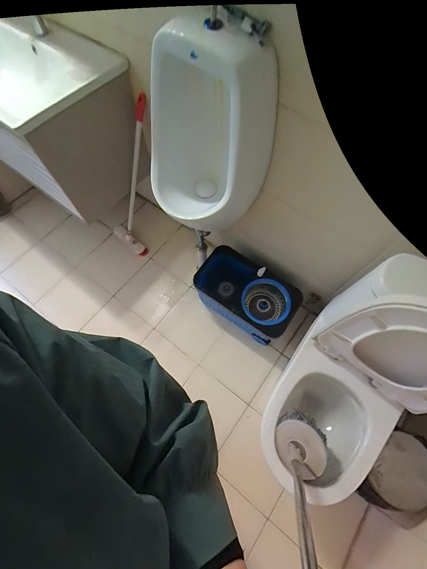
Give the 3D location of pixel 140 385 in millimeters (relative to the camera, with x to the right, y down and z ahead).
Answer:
(-71, 100, 252)

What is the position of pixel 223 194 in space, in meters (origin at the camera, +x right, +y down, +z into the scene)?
(0.033, -0.289, 0.824)

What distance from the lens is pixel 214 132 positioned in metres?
1.02

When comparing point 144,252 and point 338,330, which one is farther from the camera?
point 144,252

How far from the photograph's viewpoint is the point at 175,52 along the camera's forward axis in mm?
653

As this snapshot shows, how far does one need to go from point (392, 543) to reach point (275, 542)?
0.41 m

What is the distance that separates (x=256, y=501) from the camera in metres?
1.08

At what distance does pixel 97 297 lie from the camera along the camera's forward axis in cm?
144.8

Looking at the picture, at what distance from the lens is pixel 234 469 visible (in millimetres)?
1129

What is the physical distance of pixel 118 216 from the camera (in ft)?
4.62

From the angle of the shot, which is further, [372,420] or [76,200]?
[76,200]

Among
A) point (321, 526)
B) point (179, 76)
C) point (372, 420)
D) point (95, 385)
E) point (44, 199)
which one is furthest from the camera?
point (44, 199)

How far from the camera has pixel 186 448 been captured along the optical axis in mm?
230

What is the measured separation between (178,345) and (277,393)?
587 mm

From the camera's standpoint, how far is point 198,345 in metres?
1.31

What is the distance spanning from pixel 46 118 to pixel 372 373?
1292mm

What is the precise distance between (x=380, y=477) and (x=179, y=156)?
1.31m

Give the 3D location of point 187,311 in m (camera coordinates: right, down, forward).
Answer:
(-0.139, 0.147, 1.380)

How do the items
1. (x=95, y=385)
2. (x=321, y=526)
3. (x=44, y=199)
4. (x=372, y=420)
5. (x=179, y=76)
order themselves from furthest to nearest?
(x=44, y=199) → (x=321, y=526) → (x=372, y=420) → (x=179, y=76) → (x=95, y=385)

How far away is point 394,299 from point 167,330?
1.02 meters

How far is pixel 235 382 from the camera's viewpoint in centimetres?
124.8

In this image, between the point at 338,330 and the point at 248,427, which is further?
the point at 248,427

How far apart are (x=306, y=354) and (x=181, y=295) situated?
0.73 meters
